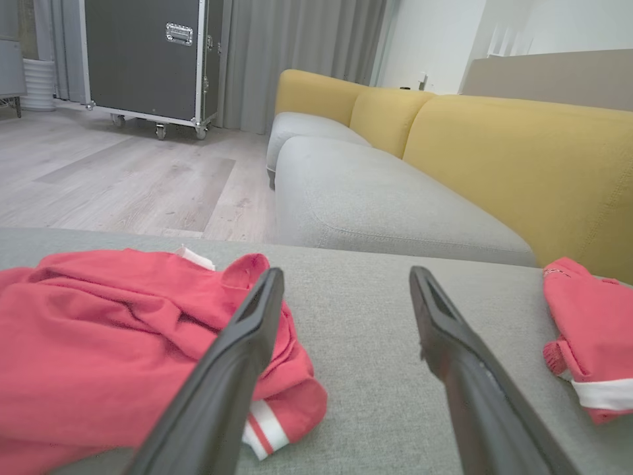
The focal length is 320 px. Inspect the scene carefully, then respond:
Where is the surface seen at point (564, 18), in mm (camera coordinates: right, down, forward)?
(1145, -1024, 1392)

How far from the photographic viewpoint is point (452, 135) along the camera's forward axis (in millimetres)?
1213

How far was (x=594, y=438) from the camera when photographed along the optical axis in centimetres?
19.8

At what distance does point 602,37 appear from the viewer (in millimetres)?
1200

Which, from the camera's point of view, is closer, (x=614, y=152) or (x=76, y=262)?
(x=76, y=262)

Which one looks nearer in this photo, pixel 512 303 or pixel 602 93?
pixel 512 303

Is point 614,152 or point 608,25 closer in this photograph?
point 614,152

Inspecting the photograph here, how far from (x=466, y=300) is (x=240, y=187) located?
1.54 m

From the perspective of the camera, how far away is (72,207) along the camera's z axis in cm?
120.8

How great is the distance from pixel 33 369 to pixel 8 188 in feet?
5.03

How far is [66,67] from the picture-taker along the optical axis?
9.727 feet

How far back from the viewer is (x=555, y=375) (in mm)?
249

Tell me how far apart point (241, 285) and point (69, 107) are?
3405 millimetres

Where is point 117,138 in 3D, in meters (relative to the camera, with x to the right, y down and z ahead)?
(-1.268, -0.632, 2.168)

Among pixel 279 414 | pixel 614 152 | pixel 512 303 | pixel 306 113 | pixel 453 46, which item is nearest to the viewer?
pixel 279 414

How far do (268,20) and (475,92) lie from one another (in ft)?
7.37

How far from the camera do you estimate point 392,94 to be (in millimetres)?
1878

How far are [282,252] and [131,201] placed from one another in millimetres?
1192

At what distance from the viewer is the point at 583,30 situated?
1289 millimetres

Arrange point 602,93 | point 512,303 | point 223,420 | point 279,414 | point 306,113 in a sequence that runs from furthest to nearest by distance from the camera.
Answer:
point 306,113 > point 602,93 > point 512,303 > point 279,414 > point 223,420

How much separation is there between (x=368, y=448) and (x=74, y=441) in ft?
0.46

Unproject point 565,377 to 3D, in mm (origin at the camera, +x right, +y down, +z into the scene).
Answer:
(209, 118, 244)

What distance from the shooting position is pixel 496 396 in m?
0.06
